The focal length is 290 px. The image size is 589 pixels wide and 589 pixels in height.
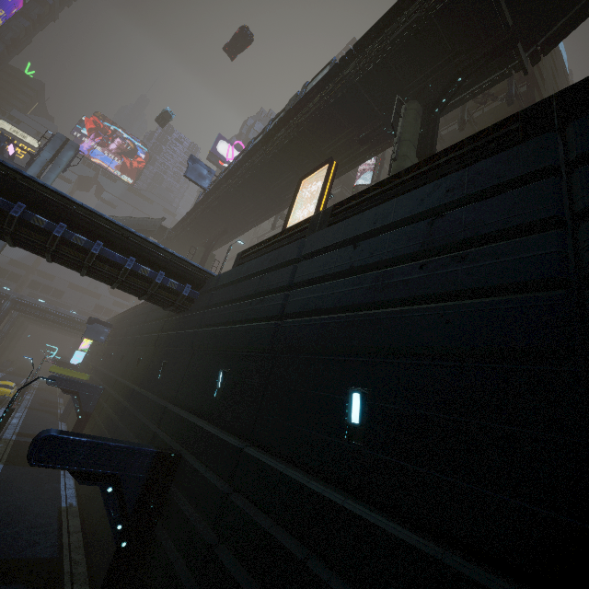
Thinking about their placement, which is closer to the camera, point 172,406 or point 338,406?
point 338,406

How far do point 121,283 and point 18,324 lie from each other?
82111 millimetres

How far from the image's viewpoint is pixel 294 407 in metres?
6.44

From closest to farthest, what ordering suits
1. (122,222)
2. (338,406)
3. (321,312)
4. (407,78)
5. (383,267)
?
1. (338,406)
2. (383,267)
3. (321,312)
4. (407,78)
5. (122,222)

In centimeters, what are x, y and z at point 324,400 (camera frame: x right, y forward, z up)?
(60, 589, -213)

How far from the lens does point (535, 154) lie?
4.60m

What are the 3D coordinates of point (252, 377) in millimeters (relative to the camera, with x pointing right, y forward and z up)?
(-1169, 8219, -2324)

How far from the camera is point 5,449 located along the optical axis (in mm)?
19016

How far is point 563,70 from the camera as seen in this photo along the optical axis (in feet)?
109

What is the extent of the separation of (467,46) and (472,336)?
15.2 meters

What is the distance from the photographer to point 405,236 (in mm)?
5914

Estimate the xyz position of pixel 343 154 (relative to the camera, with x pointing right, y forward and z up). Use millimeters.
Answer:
(3263, 19516, 9300)

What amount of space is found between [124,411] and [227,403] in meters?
10.6

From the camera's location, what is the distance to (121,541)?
7781 mm

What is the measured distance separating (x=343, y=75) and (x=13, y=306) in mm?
58621

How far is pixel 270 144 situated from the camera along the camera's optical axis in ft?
68.5

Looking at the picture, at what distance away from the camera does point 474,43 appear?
1268 centimetres

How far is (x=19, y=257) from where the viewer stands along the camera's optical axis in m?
78.2

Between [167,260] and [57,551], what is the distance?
1187 cm

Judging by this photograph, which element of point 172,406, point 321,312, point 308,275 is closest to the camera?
point 321,312

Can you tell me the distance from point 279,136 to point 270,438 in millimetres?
19415

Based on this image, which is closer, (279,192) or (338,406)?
(338,406)

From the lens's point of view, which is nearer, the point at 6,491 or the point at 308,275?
the point at 308,275
